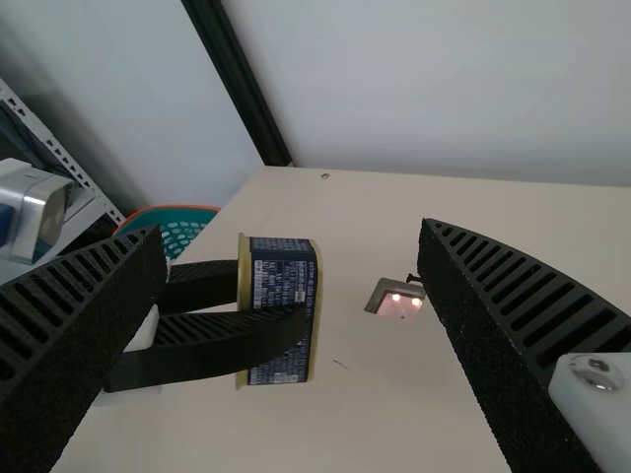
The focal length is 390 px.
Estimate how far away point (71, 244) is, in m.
1.237
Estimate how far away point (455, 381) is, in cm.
36.3
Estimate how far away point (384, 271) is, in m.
0.489
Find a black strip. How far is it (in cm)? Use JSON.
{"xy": [211, 22], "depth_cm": 60.6}
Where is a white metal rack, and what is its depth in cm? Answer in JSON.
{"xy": [91, 204], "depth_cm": 122.9}
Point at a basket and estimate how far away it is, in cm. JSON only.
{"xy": [182, 222], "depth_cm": 91.8}
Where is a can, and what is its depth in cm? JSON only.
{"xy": [279, 268], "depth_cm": 22.5}
